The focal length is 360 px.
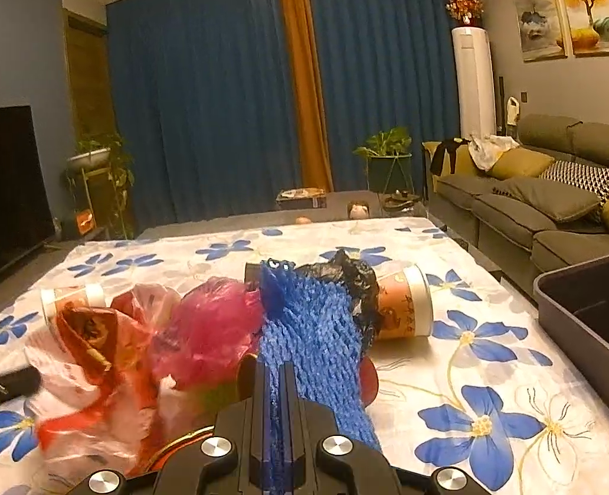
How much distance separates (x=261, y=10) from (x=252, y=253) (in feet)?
10.113

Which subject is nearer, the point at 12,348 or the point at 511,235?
the point at 12,348

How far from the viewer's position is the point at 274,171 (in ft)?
10.784

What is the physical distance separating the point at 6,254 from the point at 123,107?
213.6 centimetres

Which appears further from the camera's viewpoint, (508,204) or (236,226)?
(236,226)

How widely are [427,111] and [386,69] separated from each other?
54.0 centimetres

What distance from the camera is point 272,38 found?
2872 millimetres

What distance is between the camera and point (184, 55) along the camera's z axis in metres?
2.872

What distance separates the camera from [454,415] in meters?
0.232

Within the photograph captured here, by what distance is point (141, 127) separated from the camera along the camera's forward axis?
3.070m

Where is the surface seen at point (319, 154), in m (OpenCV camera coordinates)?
(0.143, -0.840, 3.225)

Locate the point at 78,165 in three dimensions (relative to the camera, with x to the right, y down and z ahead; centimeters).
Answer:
(-141.5, -56.5, 196.5)

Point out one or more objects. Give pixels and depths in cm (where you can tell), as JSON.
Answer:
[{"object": "pink plastic bag", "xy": [210, 332]}, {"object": "blue foam net sleeve", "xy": [311, 349]}, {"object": "sofa", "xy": [513, 219], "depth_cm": 153.1}, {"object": "printed bag", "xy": [98, 373], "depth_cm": 21.2}, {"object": "black bag", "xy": [352, 279]}]

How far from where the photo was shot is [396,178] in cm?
135.1

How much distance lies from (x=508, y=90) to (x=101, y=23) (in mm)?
3751

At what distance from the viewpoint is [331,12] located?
2804 millimetres

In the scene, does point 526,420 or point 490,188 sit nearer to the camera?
point 526,420

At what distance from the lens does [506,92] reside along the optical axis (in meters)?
2.760
